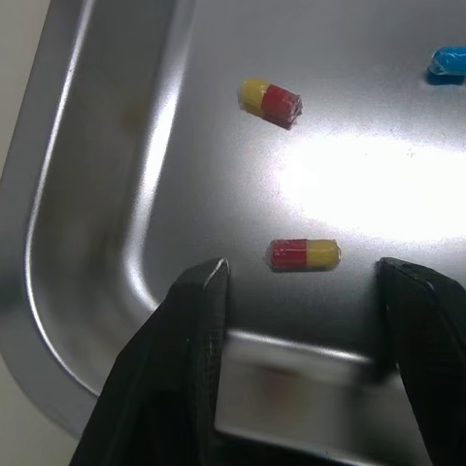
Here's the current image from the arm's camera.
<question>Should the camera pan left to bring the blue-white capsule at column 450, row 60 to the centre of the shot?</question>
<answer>no</answer>
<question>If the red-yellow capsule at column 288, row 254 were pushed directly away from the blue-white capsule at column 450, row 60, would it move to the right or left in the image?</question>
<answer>left</answer>
